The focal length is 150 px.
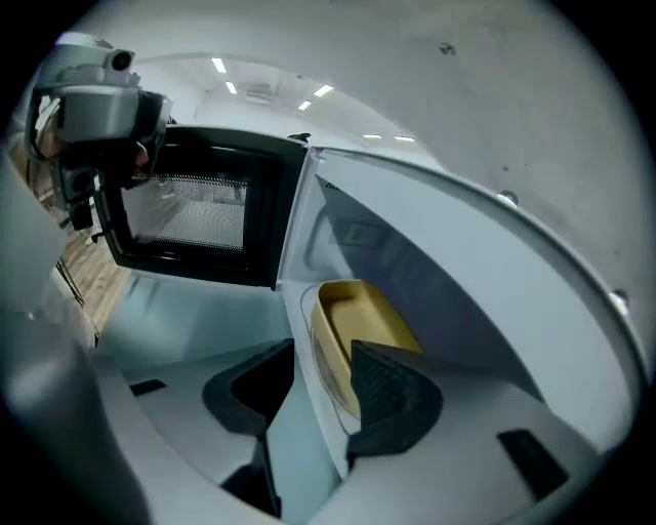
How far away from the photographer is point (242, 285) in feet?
0.883

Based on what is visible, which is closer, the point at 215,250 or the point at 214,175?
the point at 214,175

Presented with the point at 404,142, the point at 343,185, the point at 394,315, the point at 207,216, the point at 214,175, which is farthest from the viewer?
the point at 404,142

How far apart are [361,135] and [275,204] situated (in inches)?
244.75

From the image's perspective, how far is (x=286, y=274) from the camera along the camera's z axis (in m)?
0.267

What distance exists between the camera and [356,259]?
12.54 inches

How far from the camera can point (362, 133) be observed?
4.281 metres

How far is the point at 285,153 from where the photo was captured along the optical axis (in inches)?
5.92

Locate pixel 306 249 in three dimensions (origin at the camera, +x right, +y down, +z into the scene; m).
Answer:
(-0.030, -0.023, 0.245)

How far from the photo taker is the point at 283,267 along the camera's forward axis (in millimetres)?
258

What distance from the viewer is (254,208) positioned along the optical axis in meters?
0.192

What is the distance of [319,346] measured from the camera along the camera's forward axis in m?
0.189

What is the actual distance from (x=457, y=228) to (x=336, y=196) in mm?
175

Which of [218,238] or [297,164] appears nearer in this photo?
[297,164]

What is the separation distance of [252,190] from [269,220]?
47mm

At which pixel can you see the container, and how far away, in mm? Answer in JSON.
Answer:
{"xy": [369, 313], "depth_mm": 244}

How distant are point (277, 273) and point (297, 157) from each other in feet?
0.611

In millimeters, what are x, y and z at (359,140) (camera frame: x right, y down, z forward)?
(1209, -4481, 4695)

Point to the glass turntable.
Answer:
(305, 344)
